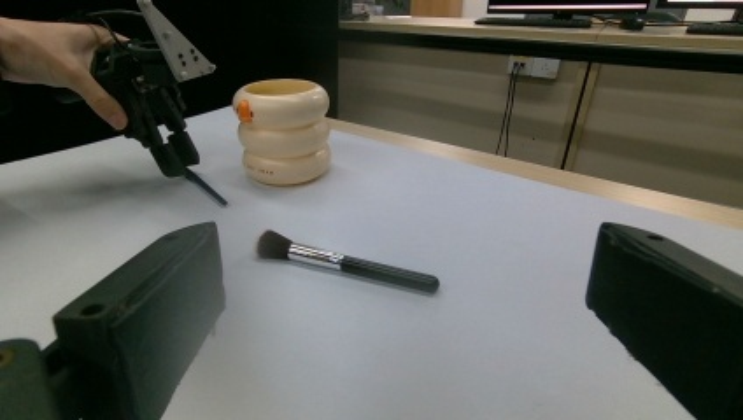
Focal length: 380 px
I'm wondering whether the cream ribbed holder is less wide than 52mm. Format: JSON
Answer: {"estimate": false}
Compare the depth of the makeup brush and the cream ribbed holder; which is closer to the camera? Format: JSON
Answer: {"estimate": "makeup brush"}
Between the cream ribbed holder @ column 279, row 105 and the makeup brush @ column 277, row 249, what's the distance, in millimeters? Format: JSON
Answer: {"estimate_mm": 151}
